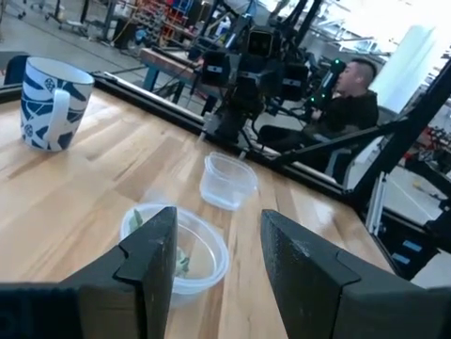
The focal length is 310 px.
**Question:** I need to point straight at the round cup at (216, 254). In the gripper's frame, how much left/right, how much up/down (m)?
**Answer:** Right: 0.009 m, down: 0.121 m.

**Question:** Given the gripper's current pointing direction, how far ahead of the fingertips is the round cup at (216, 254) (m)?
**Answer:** 0.155 m.

